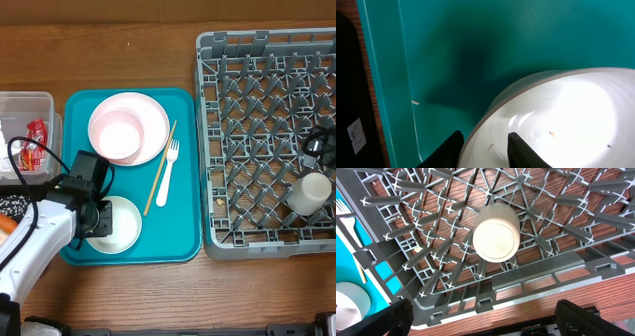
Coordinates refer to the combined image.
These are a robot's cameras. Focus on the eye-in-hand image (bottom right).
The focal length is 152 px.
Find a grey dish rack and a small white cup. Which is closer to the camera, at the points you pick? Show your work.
Grey dish rack: at (560, 261), depth ≈ 26.6 cm
Small white cup: at (495, 233), depth ≈ 17.5 cm
Depths: 17.5 < 26.6
Closer to the camera: small white cup
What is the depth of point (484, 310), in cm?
24.2
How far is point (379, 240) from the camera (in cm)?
26.5
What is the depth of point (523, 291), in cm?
24.1
